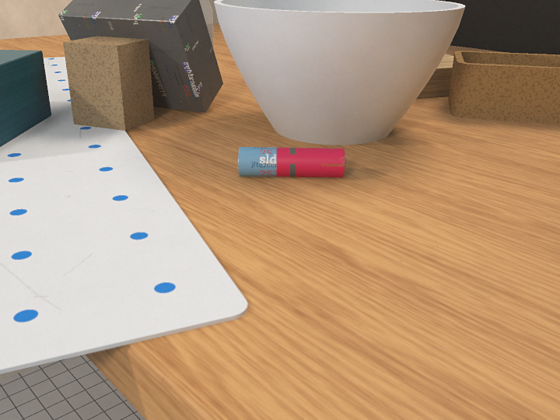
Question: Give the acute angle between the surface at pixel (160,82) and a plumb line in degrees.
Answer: 28

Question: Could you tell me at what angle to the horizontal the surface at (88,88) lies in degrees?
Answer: 90

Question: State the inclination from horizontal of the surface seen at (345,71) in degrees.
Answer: 67

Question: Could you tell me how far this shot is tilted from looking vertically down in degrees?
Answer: 67

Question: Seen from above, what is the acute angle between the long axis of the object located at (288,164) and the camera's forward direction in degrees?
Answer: 90

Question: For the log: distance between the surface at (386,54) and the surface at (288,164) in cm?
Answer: 10

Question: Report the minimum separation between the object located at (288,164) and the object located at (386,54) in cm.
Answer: 4

